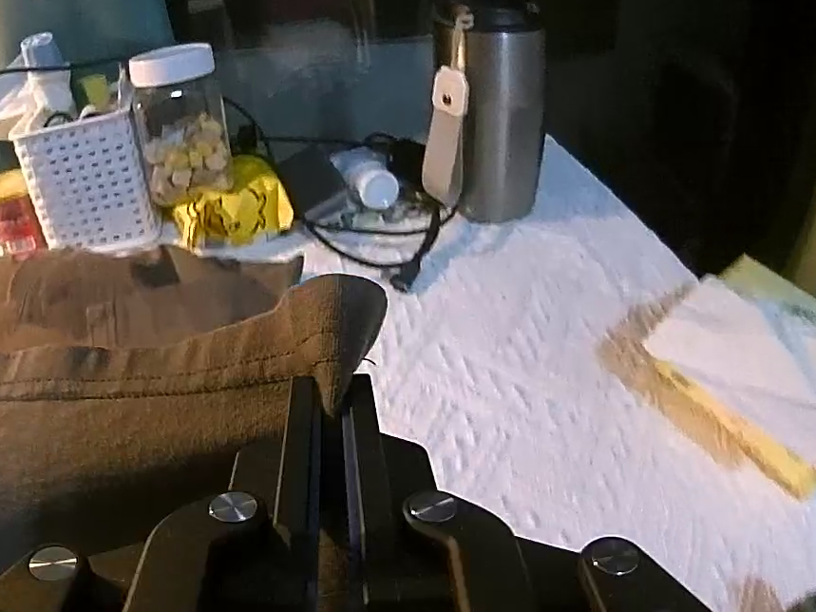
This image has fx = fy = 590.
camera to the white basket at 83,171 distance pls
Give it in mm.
About 419 mm
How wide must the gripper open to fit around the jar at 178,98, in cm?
About 6.6 cm
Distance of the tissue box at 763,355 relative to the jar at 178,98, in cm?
About 40.4 cm
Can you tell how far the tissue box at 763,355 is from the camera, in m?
About 0.221 m
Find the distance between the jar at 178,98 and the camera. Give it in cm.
About 41.2 cm
